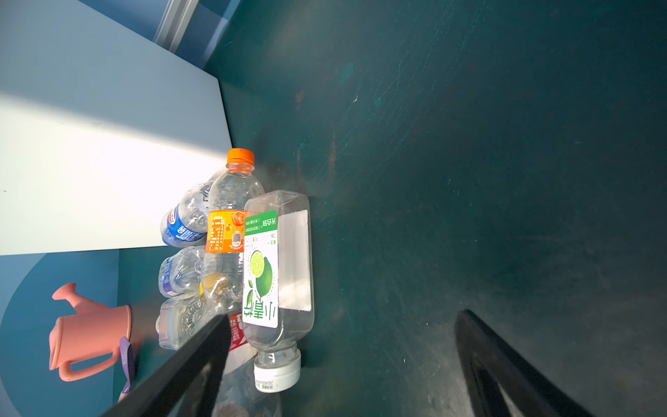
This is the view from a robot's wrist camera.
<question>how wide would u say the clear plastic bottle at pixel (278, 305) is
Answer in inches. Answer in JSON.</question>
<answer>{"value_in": 2.6}</answer>
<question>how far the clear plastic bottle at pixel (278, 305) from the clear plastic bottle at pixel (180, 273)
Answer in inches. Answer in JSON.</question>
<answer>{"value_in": 6.6}</answer>
